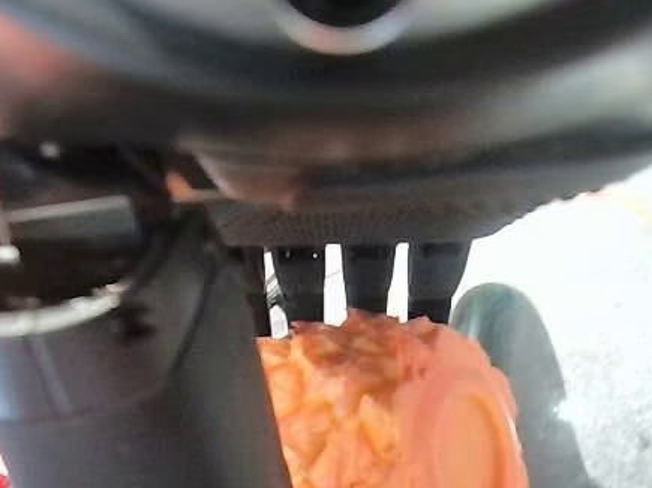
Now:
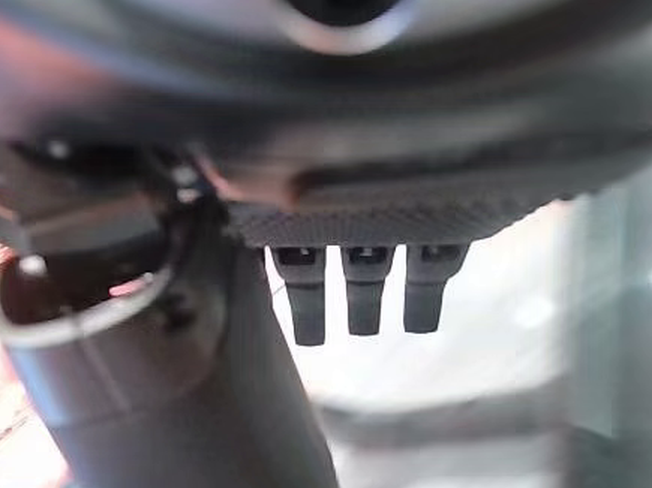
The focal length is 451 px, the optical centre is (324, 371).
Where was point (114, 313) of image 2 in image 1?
moved
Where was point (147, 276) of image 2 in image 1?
moved
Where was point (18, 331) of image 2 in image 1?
on the gripper
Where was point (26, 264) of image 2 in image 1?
on the gripper
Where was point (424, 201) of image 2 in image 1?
on the gripper
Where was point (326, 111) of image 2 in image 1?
on the gripper
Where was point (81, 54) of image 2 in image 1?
on the gripper
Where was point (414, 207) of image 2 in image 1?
on the gripper
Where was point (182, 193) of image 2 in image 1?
moved
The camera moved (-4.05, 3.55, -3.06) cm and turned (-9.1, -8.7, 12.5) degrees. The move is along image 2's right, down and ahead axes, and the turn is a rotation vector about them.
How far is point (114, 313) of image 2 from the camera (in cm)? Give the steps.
Match in image 1: it moved, so can't triangulate
Depth ≈ 4.9 cm
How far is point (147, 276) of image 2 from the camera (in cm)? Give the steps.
Match in image 1: it moved, so can't triangulate
Depth ≈ 5.5 cm
